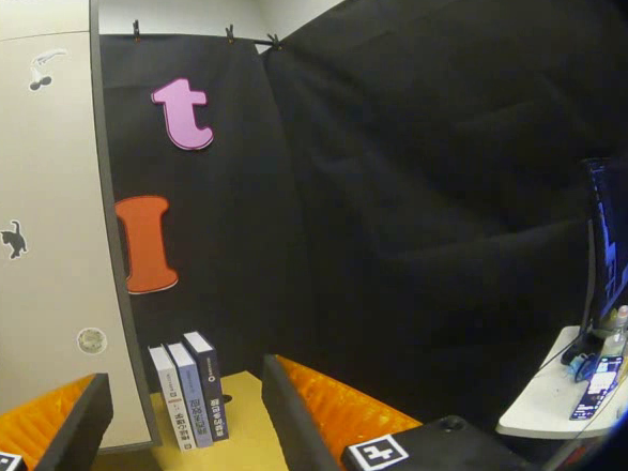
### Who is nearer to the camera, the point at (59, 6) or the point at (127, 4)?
The point at (59, 6)

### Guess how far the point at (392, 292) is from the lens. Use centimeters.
104 centimetres

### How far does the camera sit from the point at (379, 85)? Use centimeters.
96 centimetres

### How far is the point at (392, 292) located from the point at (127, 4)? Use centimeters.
204 centimetres

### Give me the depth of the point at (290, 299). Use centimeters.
118 centimetres

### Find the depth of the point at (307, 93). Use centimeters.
117 centimetres

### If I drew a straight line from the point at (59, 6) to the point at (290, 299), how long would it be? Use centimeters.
115 centimetres

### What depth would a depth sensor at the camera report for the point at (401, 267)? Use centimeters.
102 centimetres

